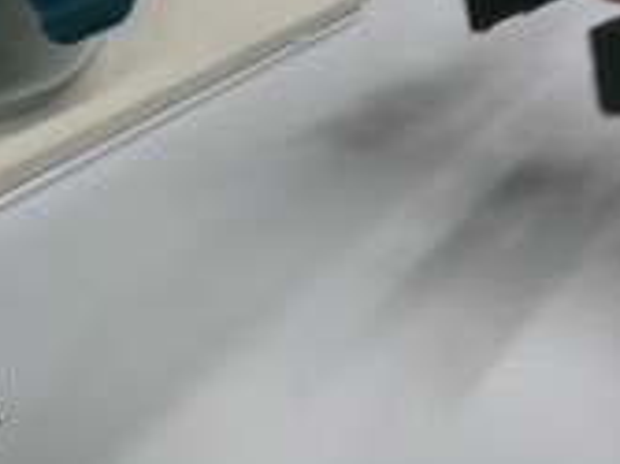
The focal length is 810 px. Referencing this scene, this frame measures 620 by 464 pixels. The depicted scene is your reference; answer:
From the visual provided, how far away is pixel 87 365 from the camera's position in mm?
212

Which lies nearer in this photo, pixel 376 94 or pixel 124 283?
pixel 124 283

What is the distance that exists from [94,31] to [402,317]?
126 mm

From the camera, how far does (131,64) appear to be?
0.292 m

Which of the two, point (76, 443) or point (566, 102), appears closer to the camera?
point (76, 443)

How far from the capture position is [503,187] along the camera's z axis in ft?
1.044

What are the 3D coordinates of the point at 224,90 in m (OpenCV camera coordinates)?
(-0.033, -0.055, 0.317)

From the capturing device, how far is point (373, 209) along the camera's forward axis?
0.289 m

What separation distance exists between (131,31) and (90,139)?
0.062 meters

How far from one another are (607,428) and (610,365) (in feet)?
0.087

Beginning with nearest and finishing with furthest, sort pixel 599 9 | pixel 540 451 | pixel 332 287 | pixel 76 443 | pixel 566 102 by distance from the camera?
pixel 76 443
pixel 540 451
pixel 332 287
pixel 566 102
pixel 599 9

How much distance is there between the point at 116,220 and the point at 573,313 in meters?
0.155

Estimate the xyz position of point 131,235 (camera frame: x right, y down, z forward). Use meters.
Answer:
(-0.055, 0.001, 0.250)

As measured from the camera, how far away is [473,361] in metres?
0.247

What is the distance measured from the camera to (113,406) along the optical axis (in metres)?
0.205

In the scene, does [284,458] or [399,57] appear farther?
[399,57]

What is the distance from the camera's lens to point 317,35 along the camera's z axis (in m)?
0.363

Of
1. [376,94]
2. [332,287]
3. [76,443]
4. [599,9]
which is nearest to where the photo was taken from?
[76,443]

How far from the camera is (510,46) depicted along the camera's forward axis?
40.9 cm

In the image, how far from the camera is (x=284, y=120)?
315 millimetres

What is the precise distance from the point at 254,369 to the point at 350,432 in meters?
0.032

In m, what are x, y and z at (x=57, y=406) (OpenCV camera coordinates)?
(-0.064, 0.044, 0.201)

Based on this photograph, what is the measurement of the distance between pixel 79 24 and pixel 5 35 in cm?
2.2
